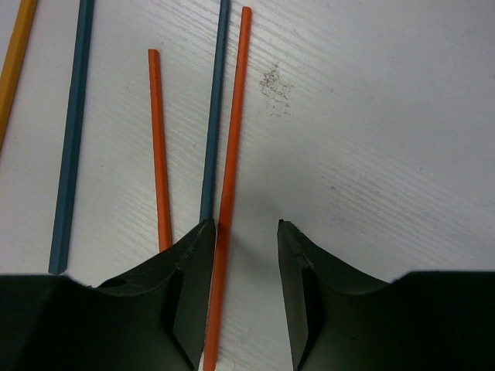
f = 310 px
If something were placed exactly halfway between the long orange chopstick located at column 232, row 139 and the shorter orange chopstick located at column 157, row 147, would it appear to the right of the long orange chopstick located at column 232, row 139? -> no
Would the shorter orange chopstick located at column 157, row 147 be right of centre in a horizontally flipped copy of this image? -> yes
